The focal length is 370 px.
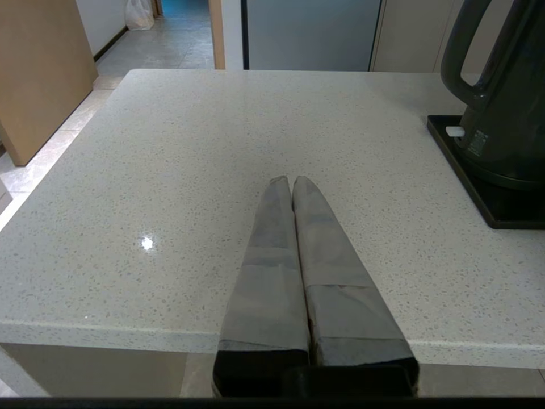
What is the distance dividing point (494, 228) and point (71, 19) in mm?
3090

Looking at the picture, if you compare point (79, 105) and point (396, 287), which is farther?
point (79, 105)

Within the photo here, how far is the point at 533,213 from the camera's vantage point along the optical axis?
0.435 metres

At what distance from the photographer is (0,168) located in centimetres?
207.5

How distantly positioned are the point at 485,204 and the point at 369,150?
175 mm

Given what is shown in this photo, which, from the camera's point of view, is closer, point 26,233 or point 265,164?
point 26,233

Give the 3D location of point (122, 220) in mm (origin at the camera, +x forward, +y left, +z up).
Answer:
(430, 178, -19)

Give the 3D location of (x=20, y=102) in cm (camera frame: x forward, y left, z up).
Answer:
(204.8, 145.2, 58.8)

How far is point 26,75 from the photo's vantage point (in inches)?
82.70

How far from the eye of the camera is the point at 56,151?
224.0 centimetres

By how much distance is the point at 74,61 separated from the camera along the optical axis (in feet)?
8.730

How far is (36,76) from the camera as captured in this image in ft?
7.226

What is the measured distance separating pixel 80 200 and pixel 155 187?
0.310 feet

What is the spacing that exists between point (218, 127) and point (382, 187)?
0.904 feet

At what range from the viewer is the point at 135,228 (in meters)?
0.421

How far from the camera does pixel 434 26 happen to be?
1822 millimetres

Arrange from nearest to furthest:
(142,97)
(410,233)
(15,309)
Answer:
(15,309) → (410,233) → (142,97)
